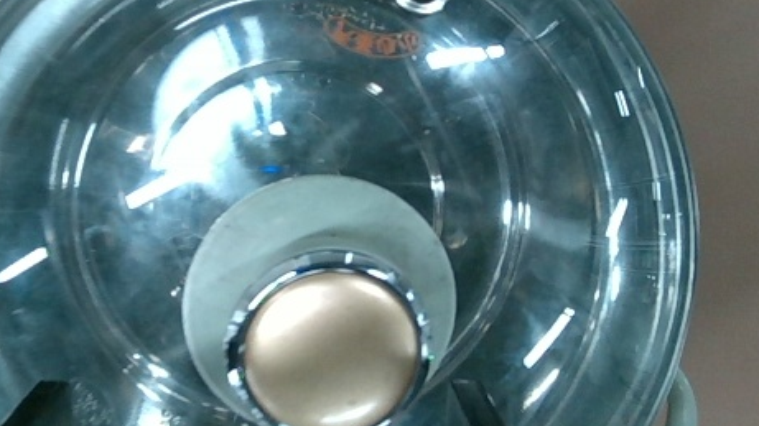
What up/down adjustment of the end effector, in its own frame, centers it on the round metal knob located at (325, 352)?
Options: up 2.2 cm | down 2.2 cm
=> up 2.2 cm
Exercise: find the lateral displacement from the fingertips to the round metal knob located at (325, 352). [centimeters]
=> Right 1.5 cm.
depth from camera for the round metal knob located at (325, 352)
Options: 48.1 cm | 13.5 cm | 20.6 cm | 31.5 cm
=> 13.5 cm
